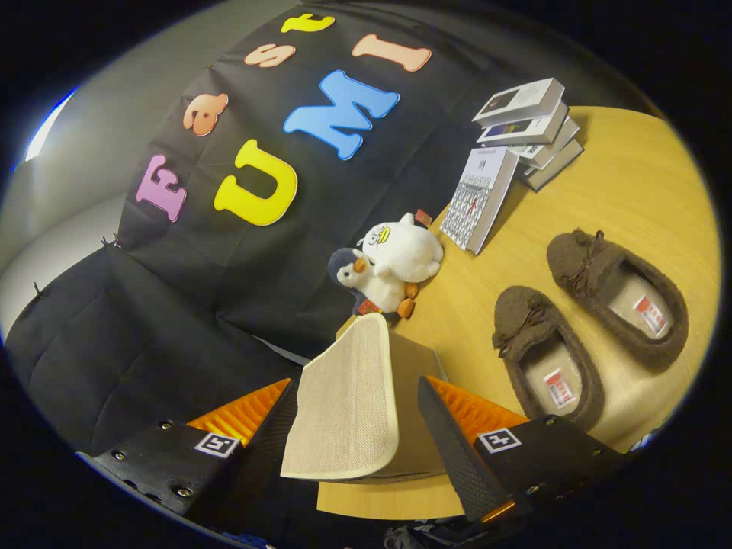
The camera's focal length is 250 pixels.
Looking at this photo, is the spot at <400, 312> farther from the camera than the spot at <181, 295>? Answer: no
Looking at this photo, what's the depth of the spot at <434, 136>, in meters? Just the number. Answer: 0.731
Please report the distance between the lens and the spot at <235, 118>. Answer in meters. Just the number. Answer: 0.684
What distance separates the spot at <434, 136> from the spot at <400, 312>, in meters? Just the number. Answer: 0.697
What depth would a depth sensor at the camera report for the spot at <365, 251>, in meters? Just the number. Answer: 0.616
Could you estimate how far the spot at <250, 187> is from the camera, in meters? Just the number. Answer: 0.821
